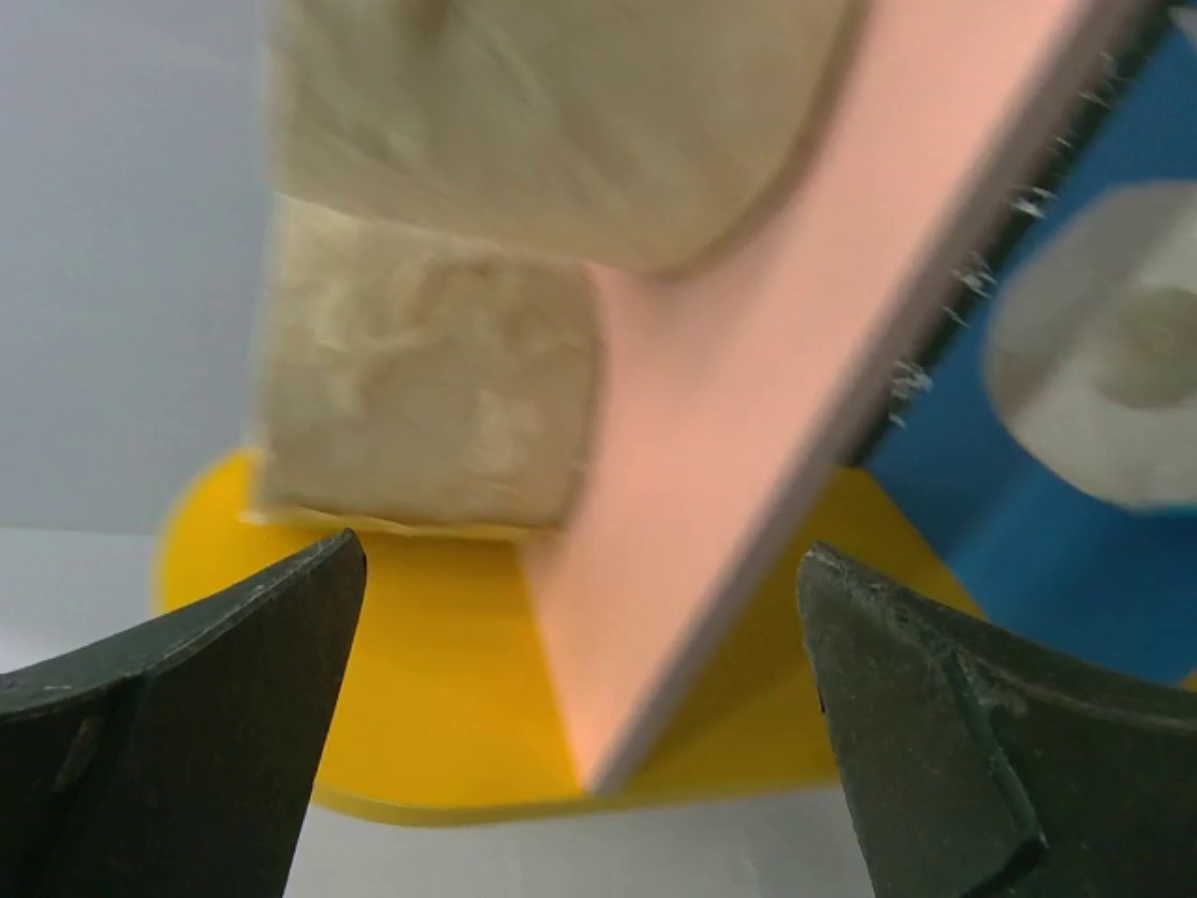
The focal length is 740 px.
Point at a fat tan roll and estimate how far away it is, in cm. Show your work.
Pixel: (431, 360)
Edges: (261, 357), (595, 388)
Span in the image = √((595 - 261)² + (388 - 357)²) = 335 px
True span ≈ 10.5 cm
Depth = focal length · true span / span in the image = 740 · 10.5 / 335 = 23.2 cm
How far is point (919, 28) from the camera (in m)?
0.13
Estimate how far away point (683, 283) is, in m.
0.20
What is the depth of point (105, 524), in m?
0.62
